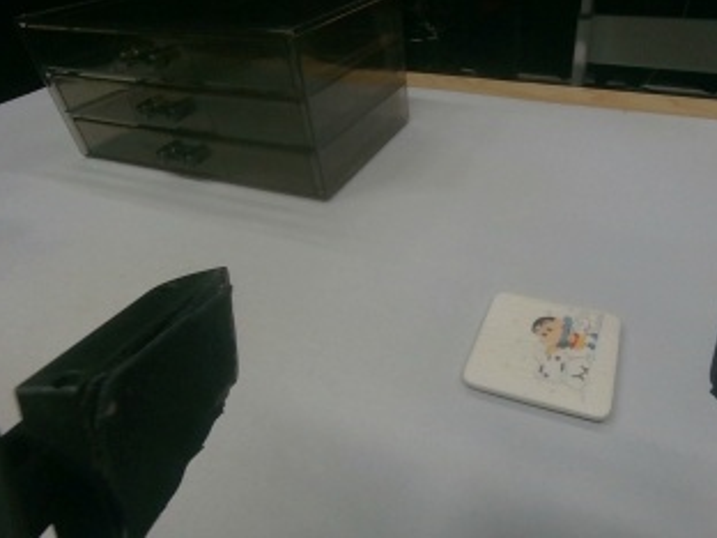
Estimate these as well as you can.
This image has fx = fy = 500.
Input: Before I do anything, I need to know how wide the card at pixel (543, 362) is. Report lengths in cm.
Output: Looks like 5.8 centimeters.
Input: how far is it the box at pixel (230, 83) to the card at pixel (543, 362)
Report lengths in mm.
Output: Just about 242 millimeters.
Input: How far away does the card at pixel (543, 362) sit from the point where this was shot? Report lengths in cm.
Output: I'd estimate 20.8 centimeters.
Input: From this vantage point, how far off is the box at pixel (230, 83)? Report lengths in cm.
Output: About 30.1 centimeters.
